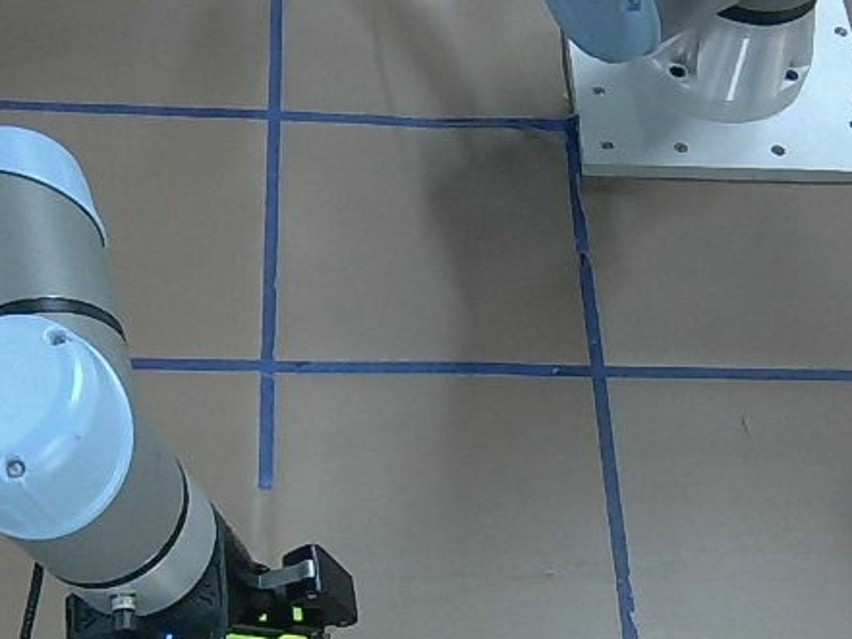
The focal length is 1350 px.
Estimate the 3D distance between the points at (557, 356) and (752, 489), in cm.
16.9
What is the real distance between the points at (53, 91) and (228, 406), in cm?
34.1
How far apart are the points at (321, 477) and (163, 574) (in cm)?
34.6
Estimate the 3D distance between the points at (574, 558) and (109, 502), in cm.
44.8
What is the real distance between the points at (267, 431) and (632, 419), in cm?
26.0
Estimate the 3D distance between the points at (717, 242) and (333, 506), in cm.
38.3
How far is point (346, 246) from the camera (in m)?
1.031
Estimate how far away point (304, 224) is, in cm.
103.5
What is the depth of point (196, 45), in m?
1.130
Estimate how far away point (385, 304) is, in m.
1.000
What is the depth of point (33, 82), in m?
1.098
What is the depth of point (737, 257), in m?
1.042
